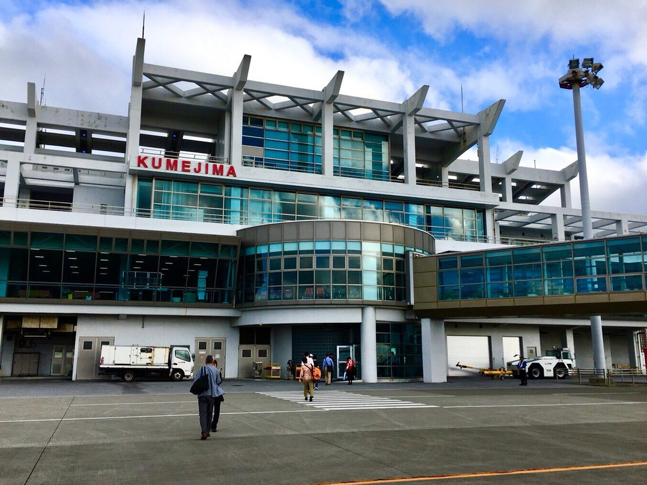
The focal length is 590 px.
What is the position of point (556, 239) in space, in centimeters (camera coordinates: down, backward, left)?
(-33, -5926, -2326)

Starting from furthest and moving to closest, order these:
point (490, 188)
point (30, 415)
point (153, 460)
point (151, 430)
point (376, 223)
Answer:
point (490, 188), point (376, 223), point (30, 415), point (151, 430), point (153, 460)

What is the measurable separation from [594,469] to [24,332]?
1510 inches

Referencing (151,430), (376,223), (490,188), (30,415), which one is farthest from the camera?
(490,188)

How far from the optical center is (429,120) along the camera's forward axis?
50973 millimetres

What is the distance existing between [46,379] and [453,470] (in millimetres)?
33805

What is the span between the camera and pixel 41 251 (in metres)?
33.7

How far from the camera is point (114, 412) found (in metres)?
17.1

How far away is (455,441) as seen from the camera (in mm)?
12189

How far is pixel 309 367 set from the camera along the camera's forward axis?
21656 mm

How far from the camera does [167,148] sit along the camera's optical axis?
5215cm

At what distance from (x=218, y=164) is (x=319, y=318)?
13434mm

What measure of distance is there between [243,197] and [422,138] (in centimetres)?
1787

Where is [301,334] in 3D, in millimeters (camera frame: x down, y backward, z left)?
(5528, -35593, 1332)

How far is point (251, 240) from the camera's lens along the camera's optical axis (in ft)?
119

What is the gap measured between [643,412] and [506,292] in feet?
43.6

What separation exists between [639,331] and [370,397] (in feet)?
137

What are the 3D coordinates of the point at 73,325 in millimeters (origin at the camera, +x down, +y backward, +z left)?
(5577, -40086, 16877)

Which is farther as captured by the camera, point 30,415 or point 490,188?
point 490,188

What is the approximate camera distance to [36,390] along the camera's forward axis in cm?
2587

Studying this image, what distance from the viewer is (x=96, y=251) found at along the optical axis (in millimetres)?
34462

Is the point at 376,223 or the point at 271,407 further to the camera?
the point at 376,223

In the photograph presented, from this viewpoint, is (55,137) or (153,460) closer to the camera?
(153,460)
